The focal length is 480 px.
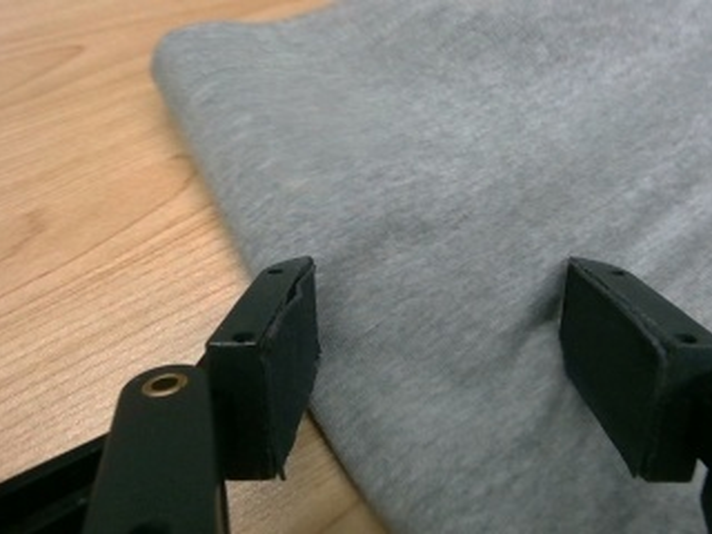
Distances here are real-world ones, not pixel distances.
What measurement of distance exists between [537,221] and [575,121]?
0.039 meters

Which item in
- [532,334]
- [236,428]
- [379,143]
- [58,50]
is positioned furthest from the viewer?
[58,50]

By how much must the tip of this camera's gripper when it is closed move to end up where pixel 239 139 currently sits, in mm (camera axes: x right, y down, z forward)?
(-46, -38, 5)

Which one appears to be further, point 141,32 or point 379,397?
point 141,32

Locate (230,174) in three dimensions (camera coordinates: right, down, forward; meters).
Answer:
(-0.028, -0.021, 0.112)

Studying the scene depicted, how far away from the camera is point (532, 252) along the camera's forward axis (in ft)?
0.324

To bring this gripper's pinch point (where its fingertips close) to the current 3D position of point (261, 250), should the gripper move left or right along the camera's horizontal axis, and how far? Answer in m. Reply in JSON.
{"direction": "left", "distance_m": 0.038}

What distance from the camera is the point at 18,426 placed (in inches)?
4.24

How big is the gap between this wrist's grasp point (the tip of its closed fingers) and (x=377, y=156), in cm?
3.6

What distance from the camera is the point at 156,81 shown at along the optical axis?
0.460ft

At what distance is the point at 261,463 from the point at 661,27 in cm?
16.8

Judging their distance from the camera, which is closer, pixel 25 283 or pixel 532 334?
pixel 532 334

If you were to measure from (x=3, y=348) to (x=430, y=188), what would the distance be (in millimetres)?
104

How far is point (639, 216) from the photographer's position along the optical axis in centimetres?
10.3

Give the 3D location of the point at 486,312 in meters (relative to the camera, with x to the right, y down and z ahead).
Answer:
(0.025, 0.009, 0.093)

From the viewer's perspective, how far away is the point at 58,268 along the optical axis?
4.94 inches

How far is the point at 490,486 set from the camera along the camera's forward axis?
0.079 meters

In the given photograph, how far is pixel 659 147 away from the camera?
116mm

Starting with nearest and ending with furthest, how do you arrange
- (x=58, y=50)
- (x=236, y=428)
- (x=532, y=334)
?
(x=236, y=428), (x=532, y=334), (x=58, y=50)

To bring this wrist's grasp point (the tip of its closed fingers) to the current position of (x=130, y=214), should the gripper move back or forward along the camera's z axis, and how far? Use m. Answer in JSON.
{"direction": "forward", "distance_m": 0.019}

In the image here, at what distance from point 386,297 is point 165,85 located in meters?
0.088

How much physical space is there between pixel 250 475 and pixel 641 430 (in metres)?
0.057

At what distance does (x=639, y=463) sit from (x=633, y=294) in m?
0.026

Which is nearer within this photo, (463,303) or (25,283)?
(463,303)

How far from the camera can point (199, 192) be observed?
0.436 ft

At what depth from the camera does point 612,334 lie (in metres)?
0.074

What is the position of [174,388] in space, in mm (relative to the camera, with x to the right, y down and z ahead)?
(-24, 16, 66)
